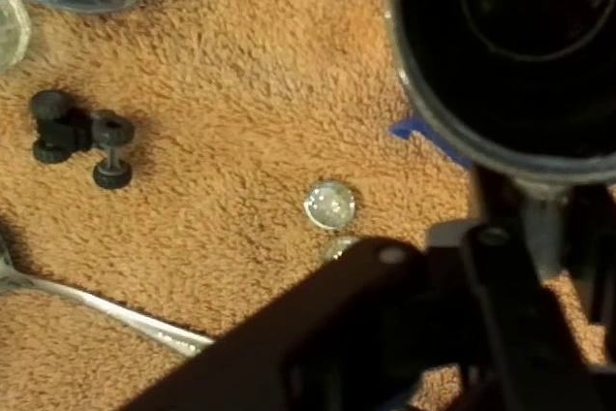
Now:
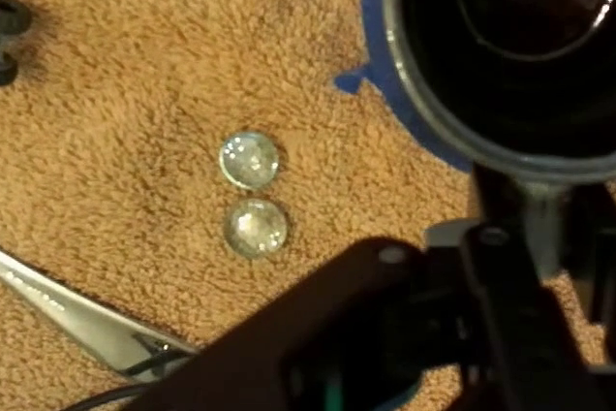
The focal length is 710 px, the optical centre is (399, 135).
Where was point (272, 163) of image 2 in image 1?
[350, 203]
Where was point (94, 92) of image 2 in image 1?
[195, 174]
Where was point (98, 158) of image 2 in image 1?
[209, 226]
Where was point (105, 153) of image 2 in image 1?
[213, 221]
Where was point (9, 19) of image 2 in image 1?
[117, 134]
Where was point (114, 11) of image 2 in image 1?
[195, 108]
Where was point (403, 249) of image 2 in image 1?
on the gripper
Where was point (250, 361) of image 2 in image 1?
on the gripper
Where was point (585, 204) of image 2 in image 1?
on the gripper
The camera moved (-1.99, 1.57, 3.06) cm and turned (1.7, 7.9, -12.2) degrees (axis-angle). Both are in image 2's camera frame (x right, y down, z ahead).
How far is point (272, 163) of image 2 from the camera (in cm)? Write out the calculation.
Match in image 1: (350, 203)
Lens distortion: small
Without the rotation = (350, 203) rotated by (-1.7, -7.9, 12.2) degrees = (234, 203)
Disparity in y = 203 − 163 = 40 px
Pixels from centre = 203 − 135 = 68 px
Depth = (focal length × move down − pixels from centre × move ahead) / disparity = (710 × 1.57 − 68 × 3.06) / 40 = (1114.7 − 208.08) / 40 = 906.62 / 40 = 22.7 cm
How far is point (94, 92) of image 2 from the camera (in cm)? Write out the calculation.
Match in image 1: (195, 174)
Lens distortion: small
Without the rotation = (195, 174) rotated by (-1.7, -7.9, 12.2) degrees = (78, 140)
Disparity in y = 140 − 92 = 48 px
Pixels from centre = 140 − 135 = 5 px
Depth = (focal length × move down − pixels from centre × move ahead) / disparity = (710 × 1.57 − 5 × 3.06) / 48 = (1114.7 − 15.3) / 48 = 1099.4 / 48 = 22.9 cm
